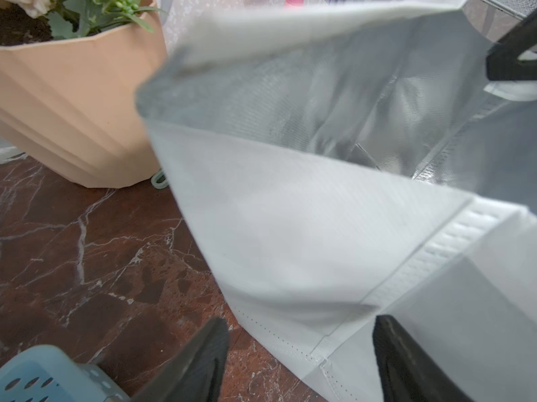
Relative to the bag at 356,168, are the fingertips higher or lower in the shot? In the shot, the fingertips appear lower than the bag at 356,168.
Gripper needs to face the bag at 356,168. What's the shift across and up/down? Go 1.3cm right and 7.0cm up.
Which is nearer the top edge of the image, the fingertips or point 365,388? The fingertips are nearer the top of the image than point 365,388.
